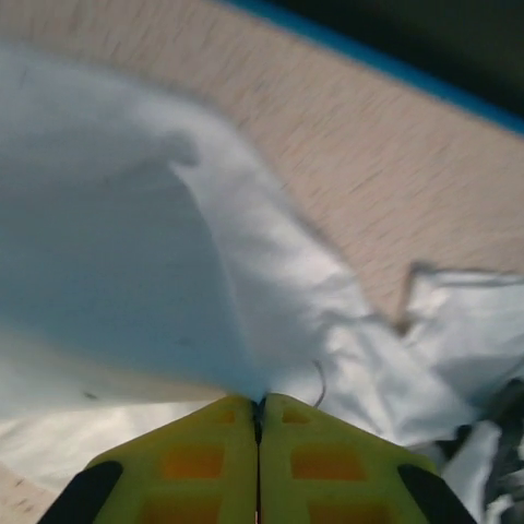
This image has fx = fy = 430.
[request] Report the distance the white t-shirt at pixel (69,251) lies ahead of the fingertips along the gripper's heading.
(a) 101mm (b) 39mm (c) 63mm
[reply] a
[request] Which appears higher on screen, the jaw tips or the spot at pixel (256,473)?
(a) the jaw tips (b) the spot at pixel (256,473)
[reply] a
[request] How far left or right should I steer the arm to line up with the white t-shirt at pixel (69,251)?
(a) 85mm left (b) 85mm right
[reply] a
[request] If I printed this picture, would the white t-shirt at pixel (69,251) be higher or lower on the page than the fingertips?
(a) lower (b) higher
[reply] b
